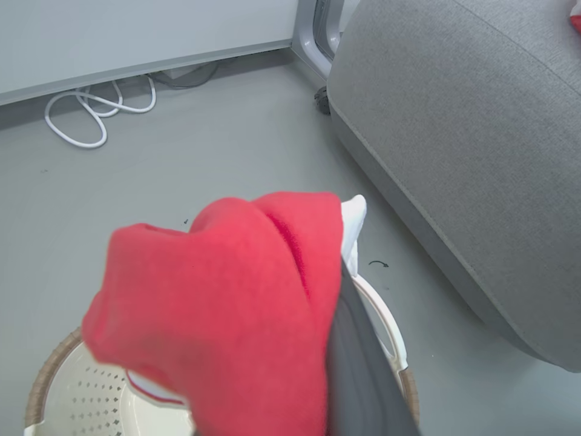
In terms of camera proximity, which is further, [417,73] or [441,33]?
[417,73]

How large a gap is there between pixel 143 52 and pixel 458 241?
1.969 ft

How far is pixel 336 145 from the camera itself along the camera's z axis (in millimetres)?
621

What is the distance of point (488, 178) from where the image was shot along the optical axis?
0.304m

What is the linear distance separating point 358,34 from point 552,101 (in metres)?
0.265

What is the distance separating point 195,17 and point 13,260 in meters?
0.479

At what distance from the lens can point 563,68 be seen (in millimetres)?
241

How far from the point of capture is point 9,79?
456 millimetres

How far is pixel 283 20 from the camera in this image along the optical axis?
0.612 metres

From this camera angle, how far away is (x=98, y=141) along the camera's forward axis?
540 mm

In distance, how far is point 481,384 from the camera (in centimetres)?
41.3

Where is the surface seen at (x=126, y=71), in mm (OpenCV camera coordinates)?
(-297, -265, 540)

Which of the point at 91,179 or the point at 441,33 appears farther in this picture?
the point at 91,179

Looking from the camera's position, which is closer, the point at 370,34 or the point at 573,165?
the point at 573,165

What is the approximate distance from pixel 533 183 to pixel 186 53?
602 mm

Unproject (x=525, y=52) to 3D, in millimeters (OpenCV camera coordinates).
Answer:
(226, -160, 258)

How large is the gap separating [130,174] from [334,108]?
36.6 centimetres

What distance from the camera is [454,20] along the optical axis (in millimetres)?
296

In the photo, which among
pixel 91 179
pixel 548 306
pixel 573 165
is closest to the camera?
pixel 573 165

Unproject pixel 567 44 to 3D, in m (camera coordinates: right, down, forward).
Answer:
(0.264, -0.166, 0.248)

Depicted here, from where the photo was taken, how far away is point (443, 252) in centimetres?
40.5

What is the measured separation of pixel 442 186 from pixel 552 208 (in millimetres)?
120

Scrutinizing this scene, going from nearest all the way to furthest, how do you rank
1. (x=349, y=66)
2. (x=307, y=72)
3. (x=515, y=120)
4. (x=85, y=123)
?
1. (x=515, y=120)
2. (x=349, y=66)
3. (x=85, y=123)
4. (x=307, y=72)
